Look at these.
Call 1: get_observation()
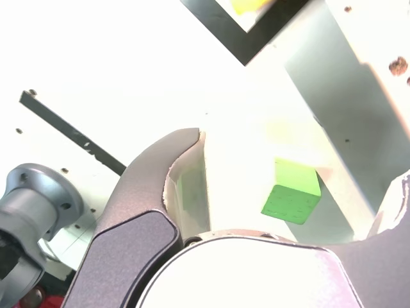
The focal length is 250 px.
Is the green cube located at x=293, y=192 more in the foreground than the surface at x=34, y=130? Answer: yes
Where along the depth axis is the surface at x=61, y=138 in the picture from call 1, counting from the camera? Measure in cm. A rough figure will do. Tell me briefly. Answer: Approximately 28 cm.
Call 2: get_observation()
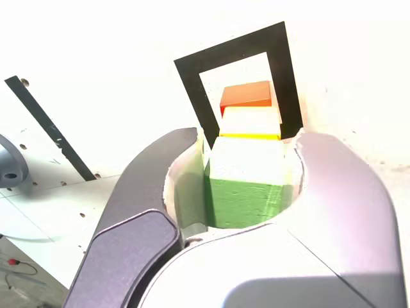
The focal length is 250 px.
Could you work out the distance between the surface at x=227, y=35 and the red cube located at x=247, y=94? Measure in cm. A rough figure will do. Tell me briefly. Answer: Somewhere around 5 cm.
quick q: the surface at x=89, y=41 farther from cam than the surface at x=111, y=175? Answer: no
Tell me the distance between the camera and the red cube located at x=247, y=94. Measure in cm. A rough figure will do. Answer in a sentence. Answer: I'd estimate 21 cm.
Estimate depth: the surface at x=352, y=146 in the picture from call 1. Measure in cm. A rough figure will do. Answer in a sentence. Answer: I'd say 22 cm.
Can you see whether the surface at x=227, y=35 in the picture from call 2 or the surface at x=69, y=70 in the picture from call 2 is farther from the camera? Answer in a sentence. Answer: That would be the surface at x=69, y=70 in the picture from call 2.
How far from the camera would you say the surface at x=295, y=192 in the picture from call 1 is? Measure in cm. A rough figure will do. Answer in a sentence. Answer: I'd estimate 20 cm.
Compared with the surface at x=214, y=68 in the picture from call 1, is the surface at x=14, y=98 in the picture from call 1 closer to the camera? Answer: no
